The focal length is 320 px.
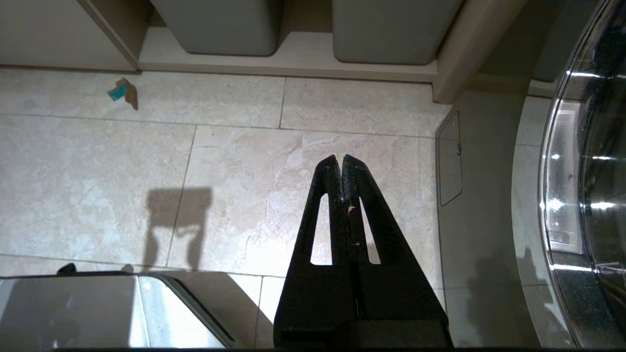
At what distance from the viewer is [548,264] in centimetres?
31.4

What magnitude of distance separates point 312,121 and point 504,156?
430mm

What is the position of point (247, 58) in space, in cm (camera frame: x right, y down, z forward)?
(-15.3, -27.7, 75.8)

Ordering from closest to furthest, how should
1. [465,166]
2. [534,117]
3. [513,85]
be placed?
1. [534,117]
2. [513,85]
3. [465,166]

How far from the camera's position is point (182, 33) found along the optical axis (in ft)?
2.308

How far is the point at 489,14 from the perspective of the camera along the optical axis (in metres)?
0.513

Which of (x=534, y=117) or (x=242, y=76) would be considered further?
(x=242, y=76)

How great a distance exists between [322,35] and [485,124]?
459 mm

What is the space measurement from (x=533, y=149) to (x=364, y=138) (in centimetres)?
40.7

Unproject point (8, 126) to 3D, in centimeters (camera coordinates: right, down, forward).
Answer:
(-72.7, -11.9, 76.5)

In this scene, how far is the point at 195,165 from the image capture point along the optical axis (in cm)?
72.0

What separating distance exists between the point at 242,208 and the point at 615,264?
0.581 meters

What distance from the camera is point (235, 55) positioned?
758 mm

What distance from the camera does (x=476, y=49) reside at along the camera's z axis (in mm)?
581

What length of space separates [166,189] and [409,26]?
604 millimetres

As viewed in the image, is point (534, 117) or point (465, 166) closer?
point (534, 117)

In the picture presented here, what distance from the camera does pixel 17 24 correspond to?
0.661 metres

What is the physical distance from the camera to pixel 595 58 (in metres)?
0.294

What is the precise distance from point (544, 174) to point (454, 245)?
271 millimetres

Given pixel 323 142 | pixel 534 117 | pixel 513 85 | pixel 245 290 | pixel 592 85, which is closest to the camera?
pixel 592 85

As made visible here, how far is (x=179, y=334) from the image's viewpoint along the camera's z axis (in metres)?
0.391

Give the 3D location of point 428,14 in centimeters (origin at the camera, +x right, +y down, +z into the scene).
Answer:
(21.3, -29.9, 59.3)

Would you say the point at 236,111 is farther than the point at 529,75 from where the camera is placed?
Yes
